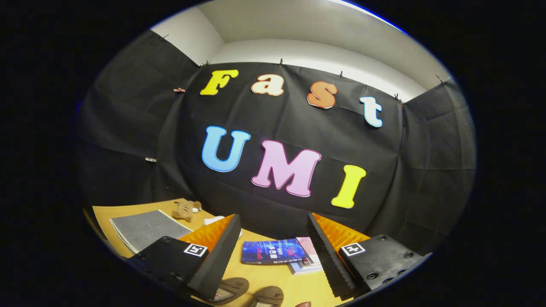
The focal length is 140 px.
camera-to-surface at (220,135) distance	89.3 cm
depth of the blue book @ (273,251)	47.2 cm
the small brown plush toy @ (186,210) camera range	62.1 cm
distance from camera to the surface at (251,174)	83.8 cm
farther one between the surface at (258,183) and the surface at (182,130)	the surface at (182,130)
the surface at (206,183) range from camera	87.7 cm
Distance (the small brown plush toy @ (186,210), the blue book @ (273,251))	53.2 cm
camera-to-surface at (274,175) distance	82.2 cm
